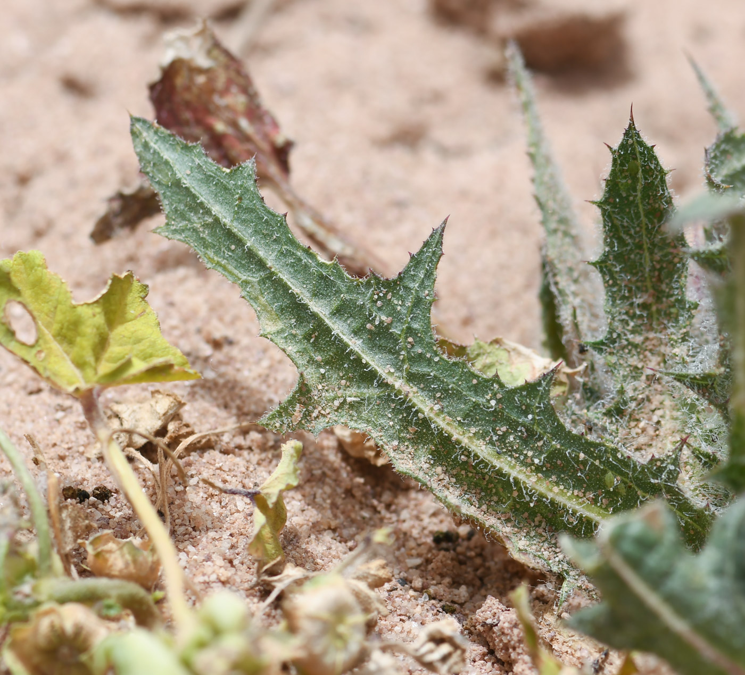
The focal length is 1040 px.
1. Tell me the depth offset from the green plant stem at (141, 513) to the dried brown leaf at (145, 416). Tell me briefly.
2.0 cm more distance.
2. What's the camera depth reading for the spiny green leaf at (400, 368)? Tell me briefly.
Looks like 11.7 cm.
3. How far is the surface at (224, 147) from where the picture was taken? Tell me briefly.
Depth: 14.8 cm.
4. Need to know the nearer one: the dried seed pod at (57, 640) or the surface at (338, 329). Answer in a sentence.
The dried seed pod at (57, 640) is closest.
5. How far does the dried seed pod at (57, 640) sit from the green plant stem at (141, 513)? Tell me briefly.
Approximately 1.3 cm.
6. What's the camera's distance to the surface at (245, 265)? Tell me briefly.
Roughly 12.0 cm from the viewpoint.
